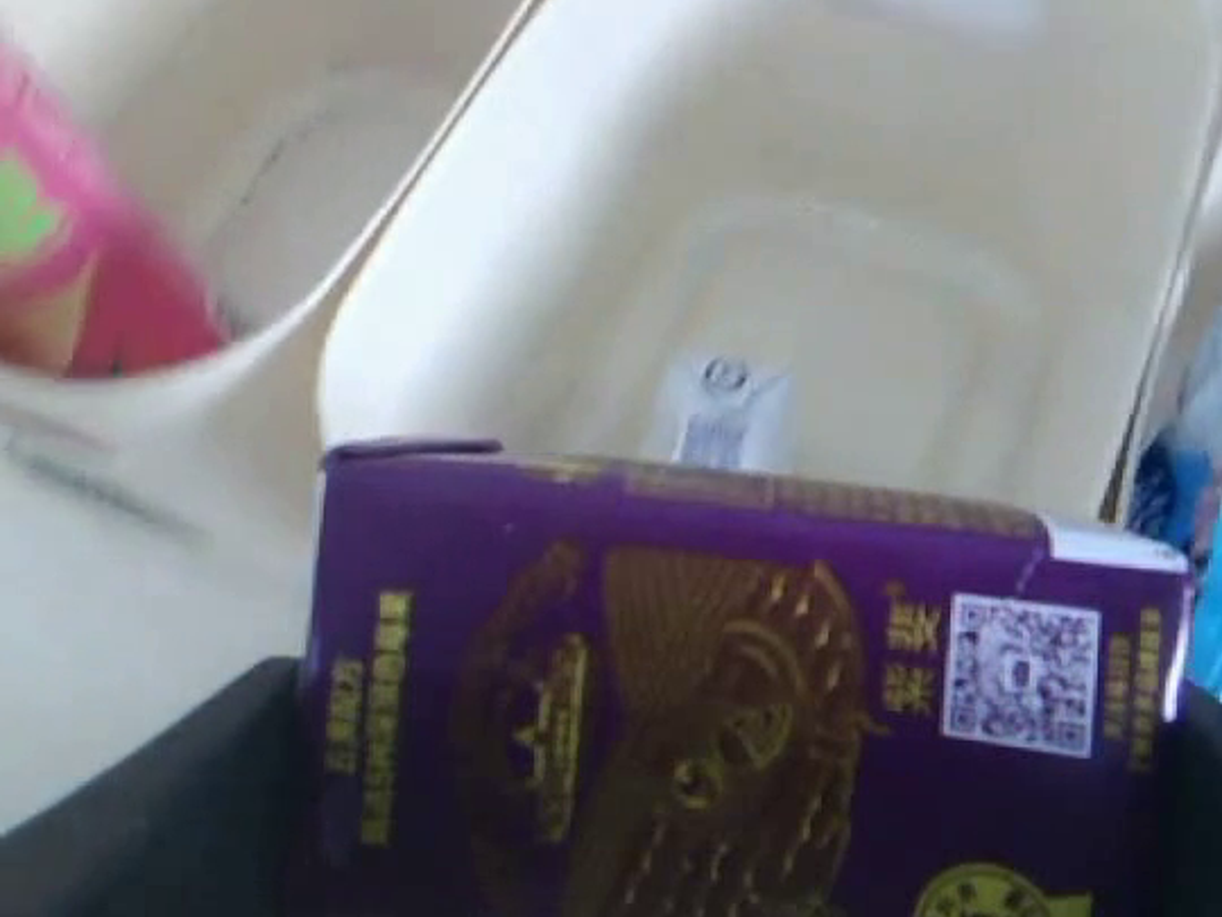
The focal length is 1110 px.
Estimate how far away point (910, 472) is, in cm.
38.6
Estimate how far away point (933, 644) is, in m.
0.09
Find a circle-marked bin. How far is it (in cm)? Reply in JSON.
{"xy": [892, 175], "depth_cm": 41.3}
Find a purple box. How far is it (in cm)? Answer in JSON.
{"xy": [786, 741], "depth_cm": 8.8}
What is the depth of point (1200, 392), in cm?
24.3
